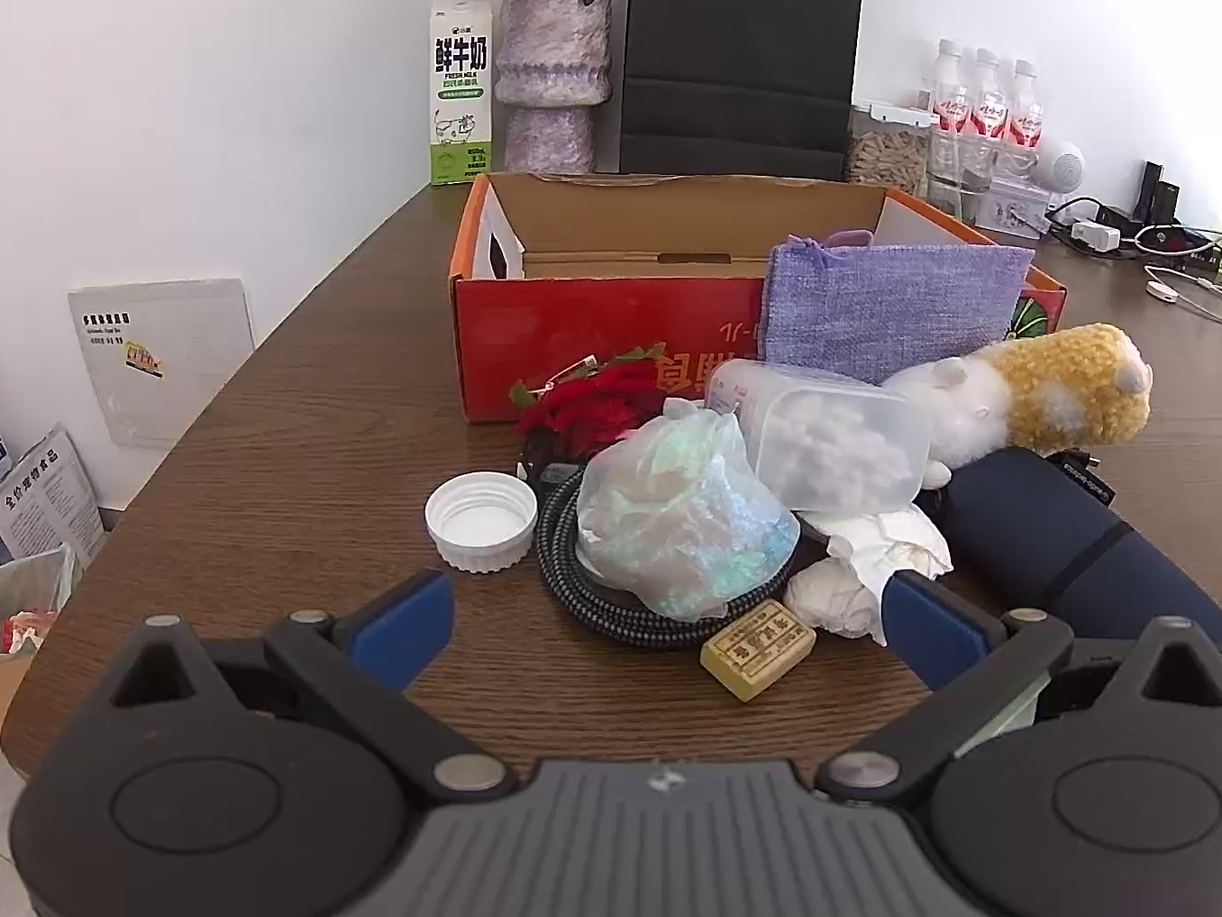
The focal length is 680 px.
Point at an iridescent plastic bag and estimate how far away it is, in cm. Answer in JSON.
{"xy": [681, 528], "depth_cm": 18.3}
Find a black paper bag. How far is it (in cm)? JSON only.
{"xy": [742, 40], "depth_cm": 65.4}
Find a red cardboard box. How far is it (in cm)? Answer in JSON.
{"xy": [556, 292], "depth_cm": 27.8}
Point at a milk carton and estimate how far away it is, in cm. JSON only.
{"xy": [460, 23], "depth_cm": 63.6}
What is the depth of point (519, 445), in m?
0.299
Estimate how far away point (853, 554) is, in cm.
19.9
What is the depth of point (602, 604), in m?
0.209
